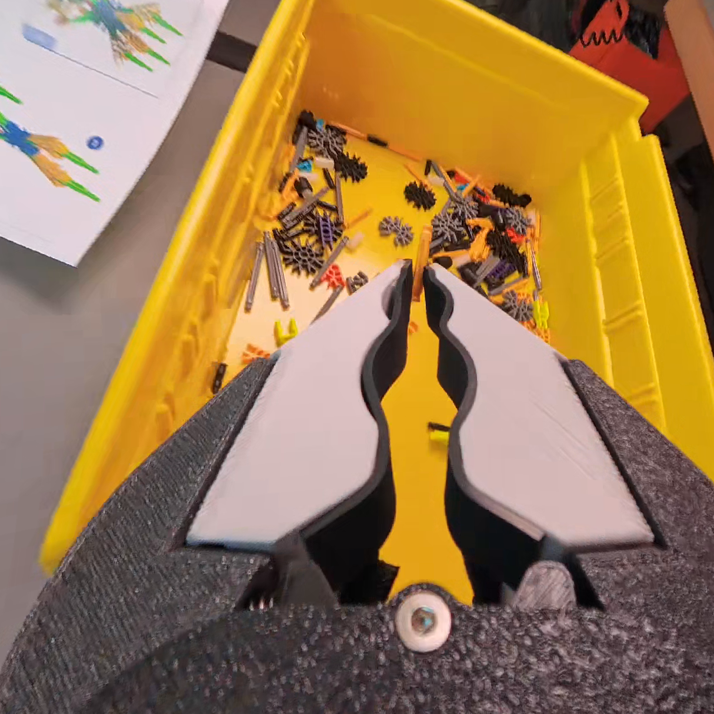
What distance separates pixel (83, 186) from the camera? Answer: It's 21.9 centimetres away.
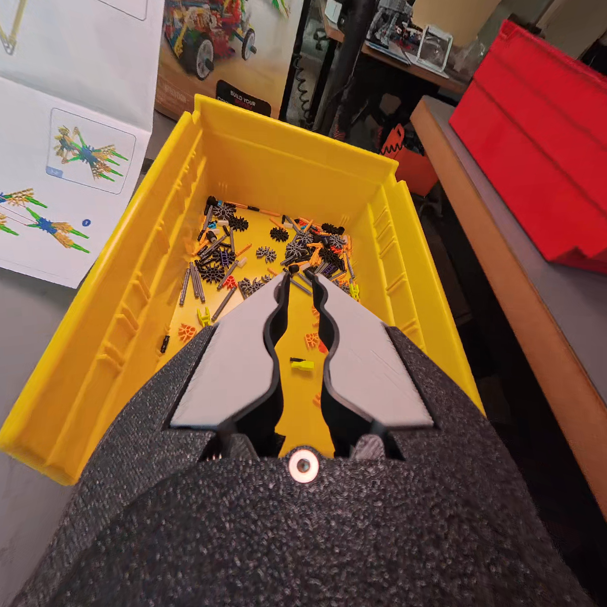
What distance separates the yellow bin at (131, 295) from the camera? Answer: It's 15.2 centimetres away.
